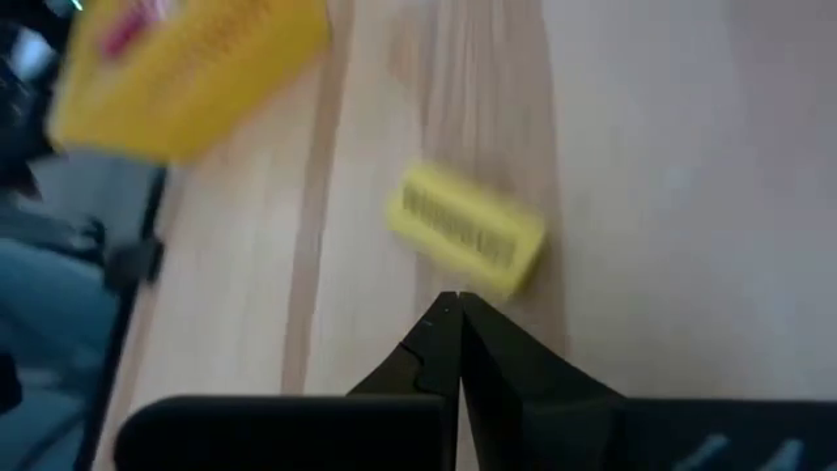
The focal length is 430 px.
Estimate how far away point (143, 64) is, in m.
0.18
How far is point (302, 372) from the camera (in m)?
0.15
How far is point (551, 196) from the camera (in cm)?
11.6
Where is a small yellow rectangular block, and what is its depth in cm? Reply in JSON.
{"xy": [466, 241], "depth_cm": 11.4}
